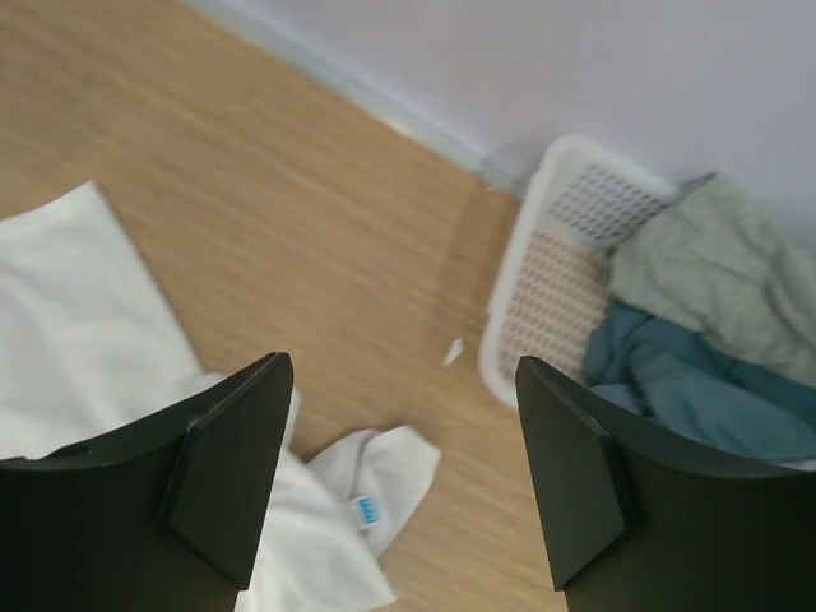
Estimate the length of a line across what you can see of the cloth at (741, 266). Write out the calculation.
True size: about 12.2 cm
Endpoints: (705, 338), (764, 221)
Size in pixels = sqrt((764 - 705)^2 + (338 - 221)^2) = 131 px
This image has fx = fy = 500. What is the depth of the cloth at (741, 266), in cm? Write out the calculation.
Distance = focal length * true size / size in pixels = 500 * 12.2 / 131 = 46.6 cm
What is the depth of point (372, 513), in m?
0.42
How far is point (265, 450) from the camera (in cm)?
12.6
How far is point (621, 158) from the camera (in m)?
0.48
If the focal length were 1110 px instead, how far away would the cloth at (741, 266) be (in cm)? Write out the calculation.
Distance = focal length * true size / size in pixels = 1110 * 12.2 / 131 = 103.4 cm
